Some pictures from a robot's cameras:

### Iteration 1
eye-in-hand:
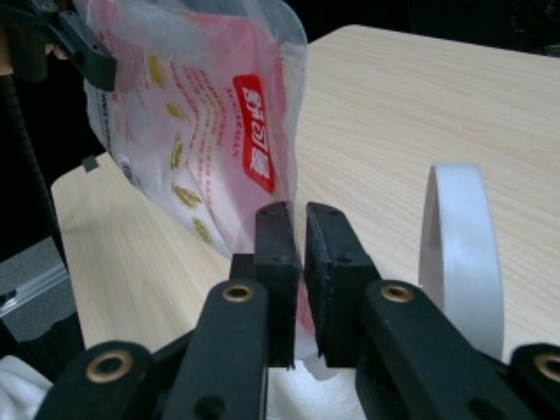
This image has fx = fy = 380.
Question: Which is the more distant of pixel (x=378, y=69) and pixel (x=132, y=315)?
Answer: pixel (x=378, y=69)


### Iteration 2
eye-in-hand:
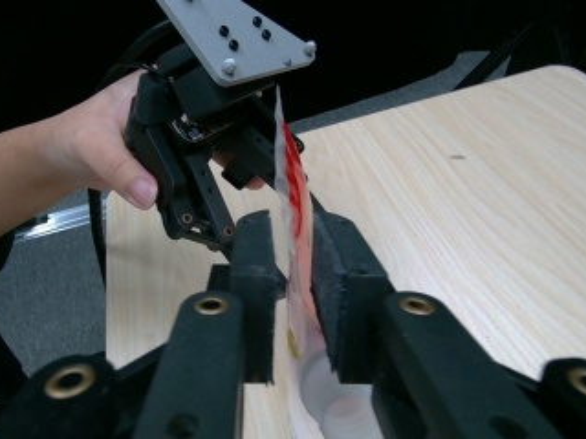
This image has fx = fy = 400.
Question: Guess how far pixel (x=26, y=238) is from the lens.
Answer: 48 inches

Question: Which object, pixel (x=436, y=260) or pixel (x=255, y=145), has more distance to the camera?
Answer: pixel (x=436, y=260)


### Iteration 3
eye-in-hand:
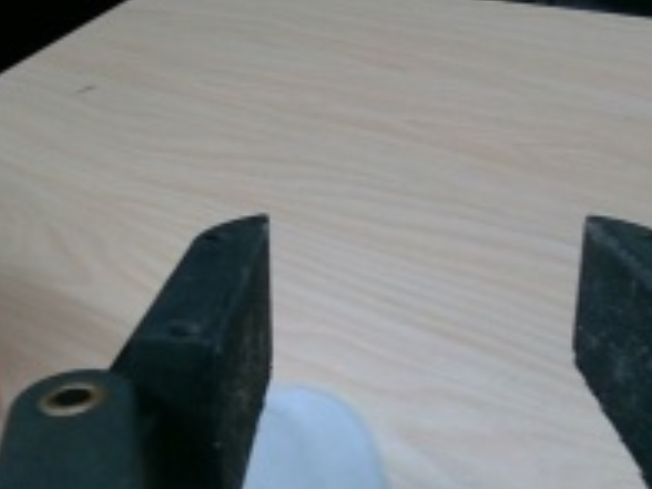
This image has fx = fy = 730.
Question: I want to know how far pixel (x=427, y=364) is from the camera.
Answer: 12 inches

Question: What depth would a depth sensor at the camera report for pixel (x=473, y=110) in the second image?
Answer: 19 inches

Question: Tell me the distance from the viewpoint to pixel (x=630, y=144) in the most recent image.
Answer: 15 inches

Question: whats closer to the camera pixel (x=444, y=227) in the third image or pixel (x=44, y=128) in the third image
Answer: pixel (x=444, y=227) in the third image

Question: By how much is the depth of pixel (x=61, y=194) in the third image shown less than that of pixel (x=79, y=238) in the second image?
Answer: 29 inches

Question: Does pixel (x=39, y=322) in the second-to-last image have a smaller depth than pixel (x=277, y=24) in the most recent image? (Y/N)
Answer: N

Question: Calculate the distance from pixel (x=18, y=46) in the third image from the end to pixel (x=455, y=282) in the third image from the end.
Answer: 12 inches

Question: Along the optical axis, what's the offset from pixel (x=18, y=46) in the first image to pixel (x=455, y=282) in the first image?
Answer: -7 inches

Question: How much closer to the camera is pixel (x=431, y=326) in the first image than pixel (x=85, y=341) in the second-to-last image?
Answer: 36 inches

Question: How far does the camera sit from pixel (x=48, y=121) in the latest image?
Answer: 21 inches

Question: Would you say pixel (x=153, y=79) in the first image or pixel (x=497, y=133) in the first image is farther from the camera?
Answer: pixel (x=497, y=133) in the first image

